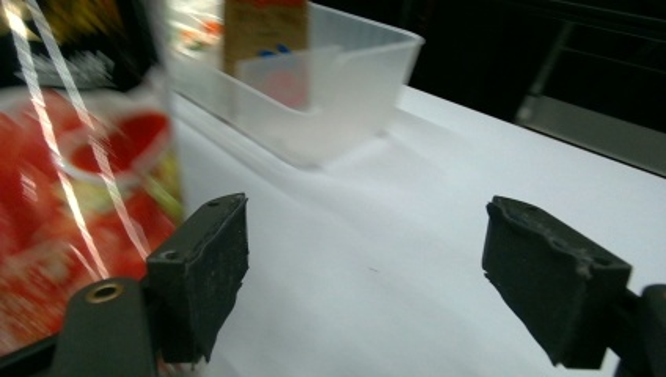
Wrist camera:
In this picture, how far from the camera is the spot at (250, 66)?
0.9 feet
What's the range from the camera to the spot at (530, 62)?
4.7 feet
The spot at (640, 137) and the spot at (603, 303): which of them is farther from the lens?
The spot at (640, 137)
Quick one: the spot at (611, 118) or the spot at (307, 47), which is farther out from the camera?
The spot at (611, 118)
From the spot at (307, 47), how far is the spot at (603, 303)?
1.1 feet
